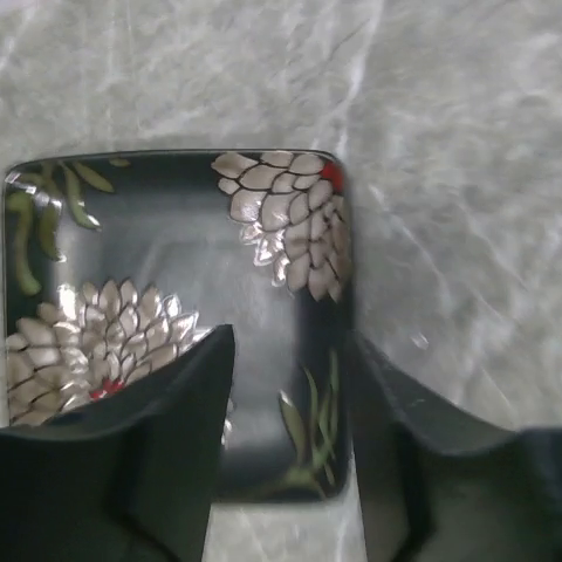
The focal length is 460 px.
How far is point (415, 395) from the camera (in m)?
0.09
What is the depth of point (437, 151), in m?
0.26
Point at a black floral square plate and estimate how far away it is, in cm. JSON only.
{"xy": [141, 251], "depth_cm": 26.3}
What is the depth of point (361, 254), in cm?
26.6
